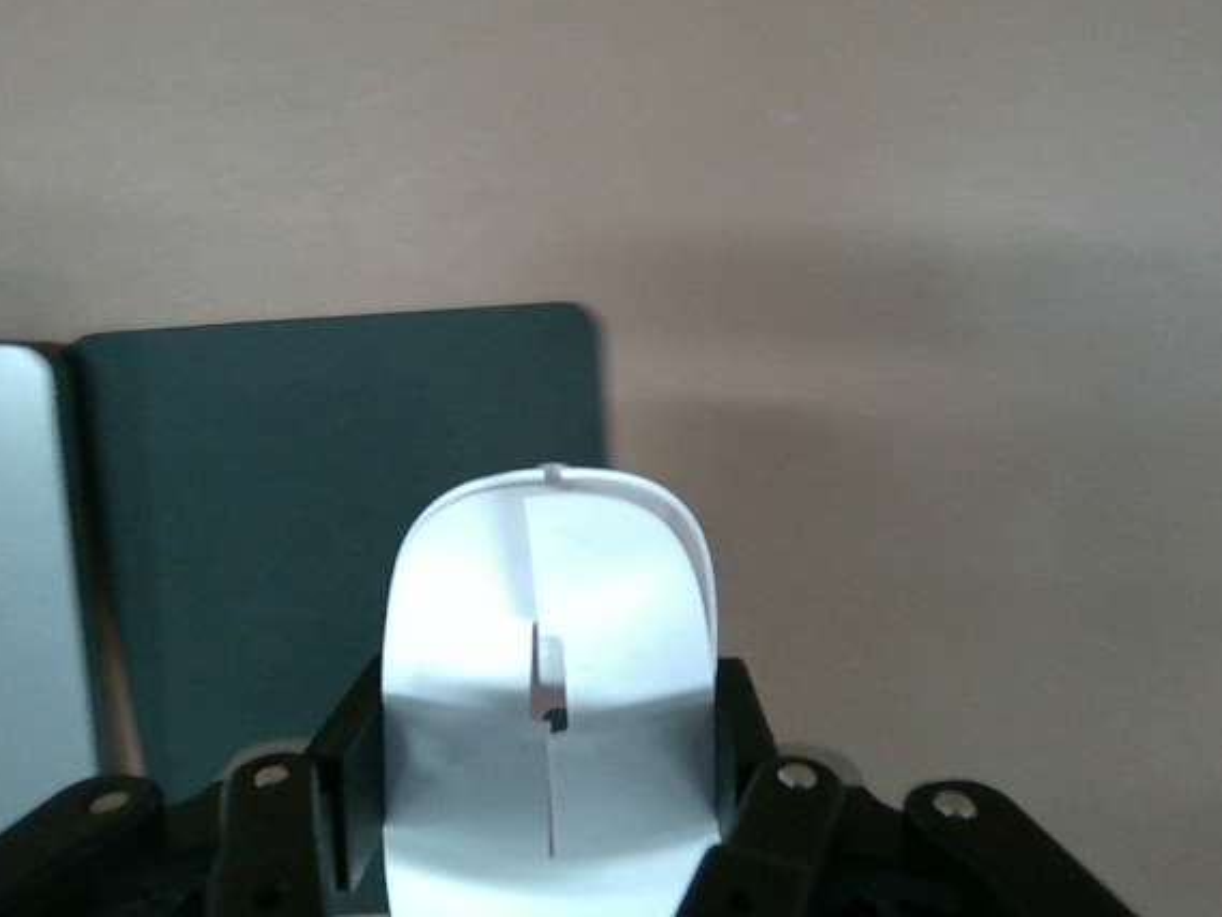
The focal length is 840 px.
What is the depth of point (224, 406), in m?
0.251
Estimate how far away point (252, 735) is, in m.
0.273
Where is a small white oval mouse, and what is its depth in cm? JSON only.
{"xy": [550, 638], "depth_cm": 13.1}
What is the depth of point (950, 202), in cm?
24.7
